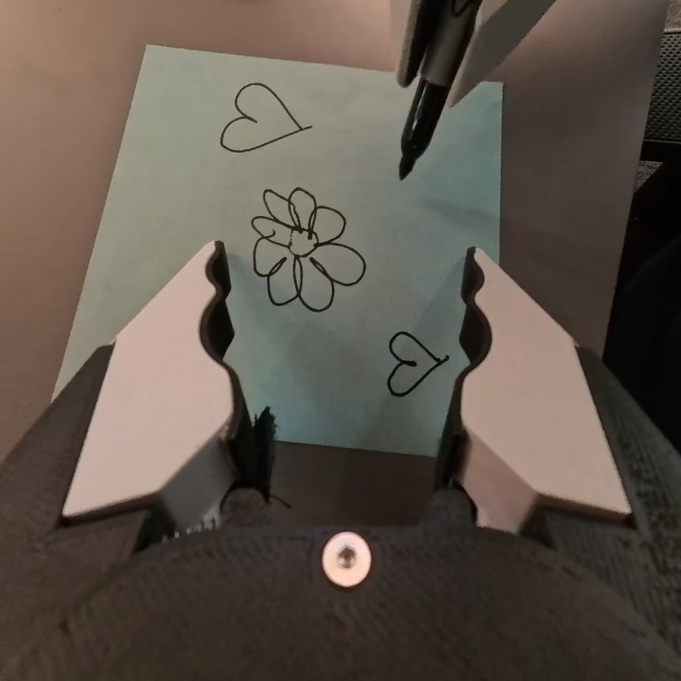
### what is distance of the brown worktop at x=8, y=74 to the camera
~15.5 centimetres

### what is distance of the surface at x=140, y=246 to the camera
~14.9 centimetres

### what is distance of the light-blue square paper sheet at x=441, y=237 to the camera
~15.0 centimetres

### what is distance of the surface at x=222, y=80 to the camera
~15.6 centimetres

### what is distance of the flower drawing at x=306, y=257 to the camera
~14.9 centimetres

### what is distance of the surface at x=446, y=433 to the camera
~13.7 centimetres

